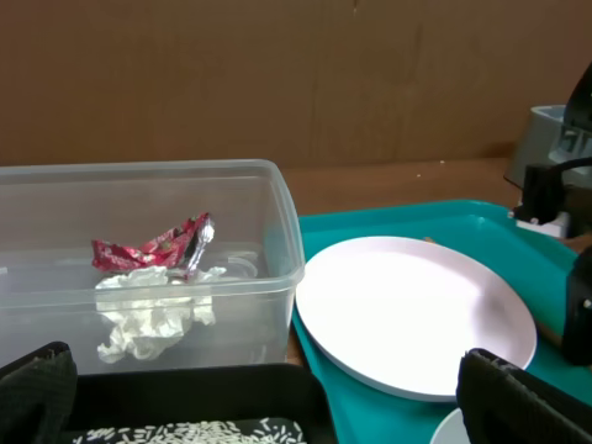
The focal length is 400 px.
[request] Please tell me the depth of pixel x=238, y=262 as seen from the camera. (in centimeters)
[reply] About 39.3 cm from the camera.
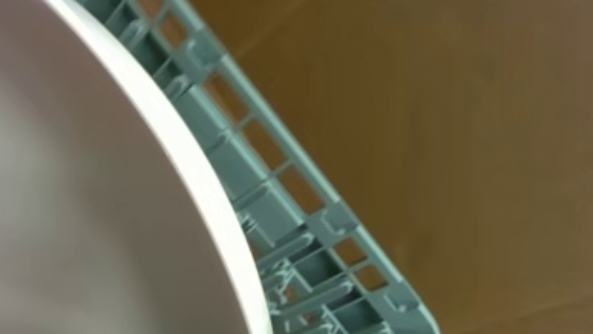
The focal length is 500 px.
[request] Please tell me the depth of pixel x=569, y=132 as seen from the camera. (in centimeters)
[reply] About 40.4 cm from the camera.
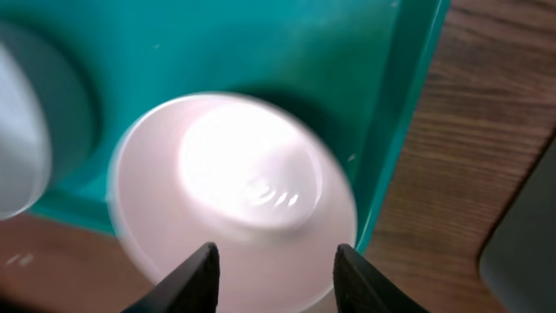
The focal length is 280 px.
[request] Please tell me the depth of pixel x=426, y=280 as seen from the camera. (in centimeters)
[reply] About 17.7 cm from the camera.
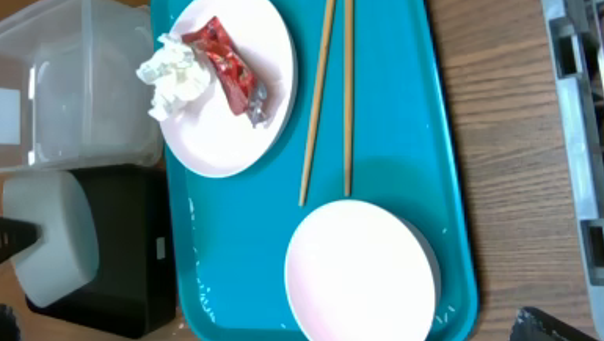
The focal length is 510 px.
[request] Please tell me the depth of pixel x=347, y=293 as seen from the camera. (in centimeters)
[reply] About 40.3 cm from the camera.
